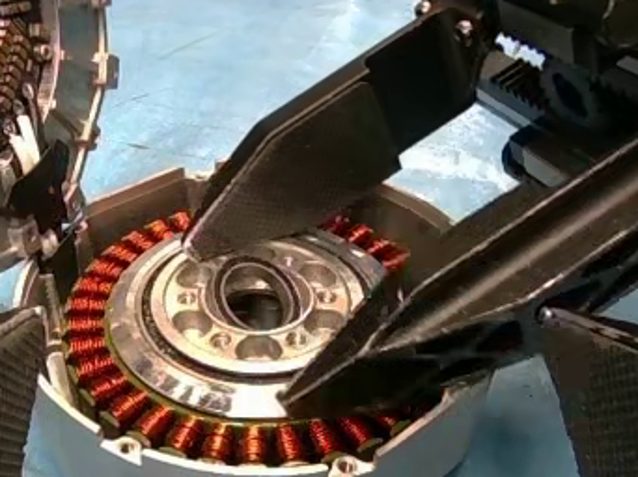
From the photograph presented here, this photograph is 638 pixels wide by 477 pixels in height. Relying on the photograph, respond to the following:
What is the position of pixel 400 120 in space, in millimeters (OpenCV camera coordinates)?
(16, -24, 155)

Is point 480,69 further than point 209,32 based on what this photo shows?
No

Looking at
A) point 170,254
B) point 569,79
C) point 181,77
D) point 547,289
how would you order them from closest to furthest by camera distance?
point 547,289, point 569,79, point 170,254, point 181,77

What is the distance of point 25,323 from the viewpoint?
89mm

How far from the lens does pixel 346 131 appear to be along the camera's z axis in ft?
0.50

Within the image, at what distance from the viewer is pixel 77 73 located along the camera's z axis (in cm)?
15.4

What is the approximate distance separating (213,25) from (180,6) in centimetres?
3.2

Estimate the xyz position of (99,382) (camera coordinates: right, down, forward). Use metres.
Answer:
(-0.039, 0.026, 0.126)

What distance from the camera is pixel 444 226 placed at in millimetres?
164

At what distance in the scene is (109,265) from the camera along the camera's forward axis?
0.504ft

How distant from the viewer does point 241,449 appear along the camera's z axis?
117mm

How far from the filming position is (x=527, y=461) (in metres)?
0.15

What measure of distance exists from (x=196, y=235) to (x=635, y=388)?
90 mm

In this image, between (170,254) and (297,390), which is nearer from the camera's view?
(297,390)

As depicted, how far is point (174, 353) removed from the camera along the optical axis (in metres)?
0.13

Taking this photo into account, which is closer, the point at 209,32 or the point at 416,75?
the point at 416,75

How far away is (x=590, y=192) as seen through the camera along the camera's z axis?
0.368 ft

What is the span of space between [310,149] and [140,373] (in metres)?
0.06

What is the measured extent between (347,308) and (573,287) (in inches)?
1.85

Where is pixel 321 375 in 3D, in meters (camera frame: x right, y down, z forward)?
(0.000, 0.022, 0.117)

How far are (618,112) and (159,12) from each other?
0.28m

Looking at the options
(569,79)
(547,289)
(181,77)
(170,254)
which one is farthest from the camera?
(181,77)
